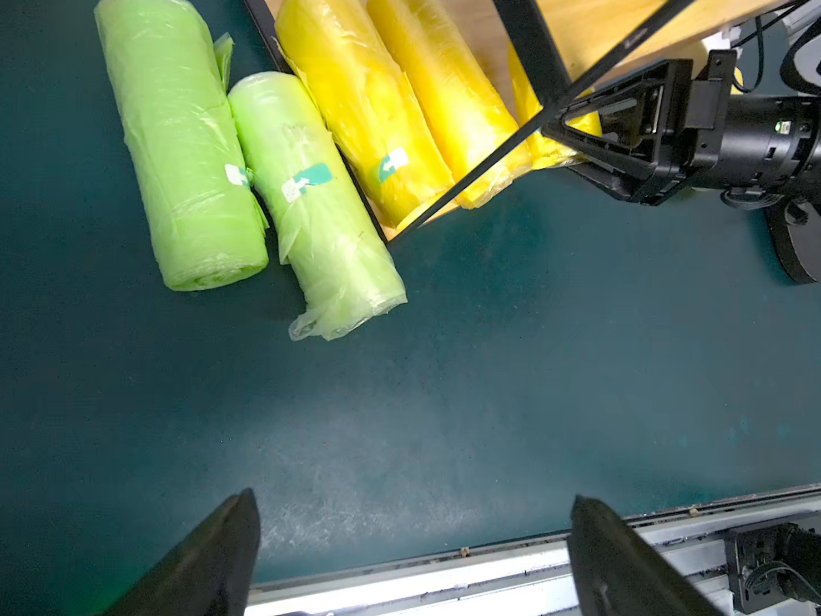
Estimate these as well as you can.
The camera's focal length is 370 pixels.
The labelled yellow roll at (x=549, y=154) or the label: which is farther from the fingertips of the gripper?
the labelled yellow roll

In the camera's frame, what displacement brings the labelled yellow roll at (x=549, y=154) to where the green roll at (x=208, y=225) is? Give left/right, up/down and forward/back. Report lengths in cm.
19.5 cm left, then 6.6 cm down, then 8.9 cm back

